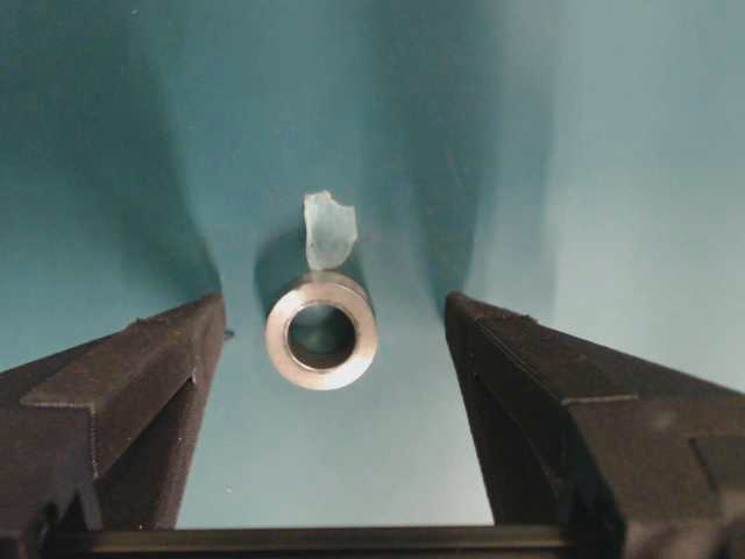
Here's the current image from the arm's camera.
Query: longest dimension the pale blue-white scrap
Tell me briefly.
Result: Maybe 0.7 inches.
Query: I'm about to grab the pale blue-white scrap. How wide is it? Tell me briefly.
Result: Around 0.5 inches, I'd say.
Query: Depth estimate for the pale blue-white scrap, please. Tell me briefly.
Result: It's 6.6 inches away.
Query: What distance is the washer from the camera at? Tell me briefly.
Result: Depth: 6.8 inches.
